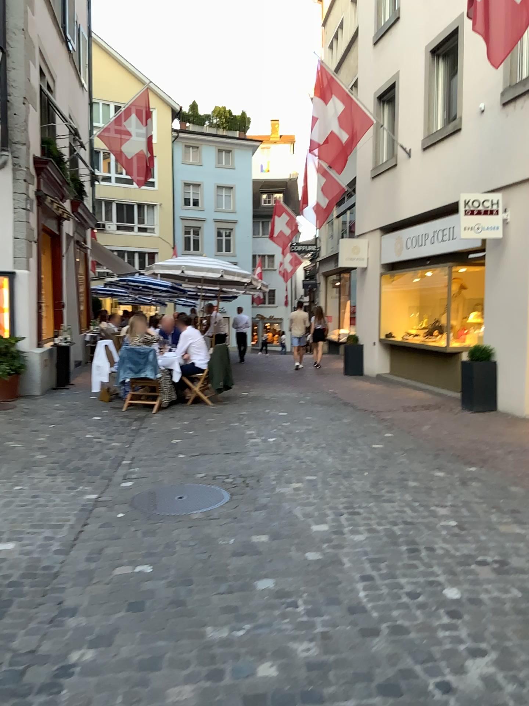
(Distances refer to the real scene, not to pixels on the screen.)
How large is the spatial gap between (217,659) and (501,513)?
253cm

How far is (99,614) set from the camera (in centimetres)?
265

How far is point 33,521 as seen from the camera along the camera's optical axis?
12.3 ft

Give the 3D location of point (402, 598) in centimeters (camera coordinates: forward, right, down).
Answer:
(279, 66, 121)

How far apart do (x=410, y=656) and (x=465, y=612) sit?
48 cm

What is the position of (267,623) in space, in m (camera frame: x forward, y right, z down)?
(2.56, 0.02, 1.22)

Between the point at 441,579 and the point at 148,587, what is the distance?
1.48 metres

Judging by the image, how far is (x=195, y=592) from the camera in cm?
284

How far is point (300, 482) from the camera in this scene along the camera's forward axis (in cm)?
460

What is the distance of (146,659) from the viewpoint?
231 centimetres

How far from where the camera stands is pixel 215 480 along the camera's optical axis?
4660 mm

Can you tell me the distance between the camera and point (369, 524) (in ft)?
12.3

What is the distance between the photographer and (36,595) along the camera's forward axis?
2.82 meters

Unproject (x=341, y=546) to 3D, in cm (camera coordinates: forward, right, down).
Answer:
(340, 46, 117)

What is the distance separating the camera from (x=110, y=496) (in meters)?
4.25
